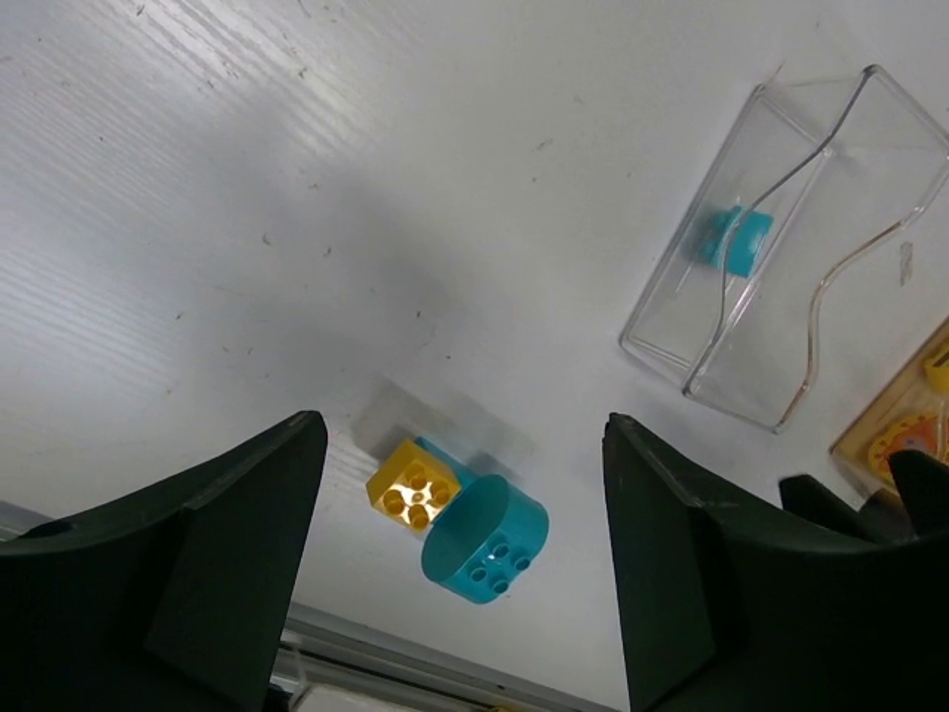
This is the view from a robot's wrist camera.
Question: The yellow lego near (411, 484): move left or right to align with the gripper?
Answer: right

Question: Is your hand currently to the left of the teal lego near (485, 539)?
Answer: yes

